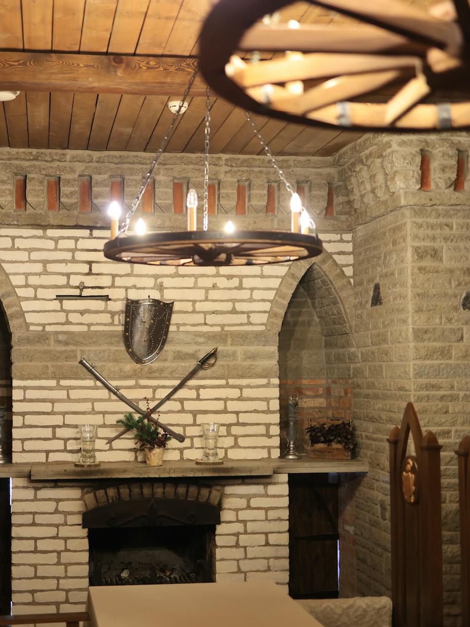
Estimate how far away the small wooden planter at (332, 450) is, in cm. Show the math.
Edges: (307, 451), (350, 451)
Real size ≈ 29.3 cm
Size in pixels = 350 - 307 = 43 px
Focal length ≈ 810 px
Depth = focal length * real size / size in pixels = 810 * 29.3 / 43 = 551.9 cm
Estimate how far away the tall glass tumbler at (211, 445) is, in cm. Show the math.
Edges: (209, 422), (210, 463)
Real size ≈ 26.1 cm
Size in pixels = sqrt((210 - 209)^2 + (463 - 422)^2) = 41 px
Depth = focal length * real size / size in pixels = 810 * 26.1 / 41 = 515.6 cm
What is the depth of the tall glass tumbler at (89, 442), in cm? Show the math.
Edges: (87, 424), (88, 464)
Real size ≈ 25.7 cm
Size in pixels = sqrt((88 - 87)^2 + (464 - 424)^2) = 40 px
Depth = focal length * real size / size in pixels = 810 * 25.7 / 40 = 520.4 cm
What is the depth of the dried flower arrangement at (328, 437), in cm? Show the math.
Edges: (308, 439), (356, 439)
Real size ≈ 32.0 cm
Size in pixels = 356 - 308 = 48 px
Depth = focal length * real size / size in pixels = 810 * 32.0 / 48 = 540.0 cm
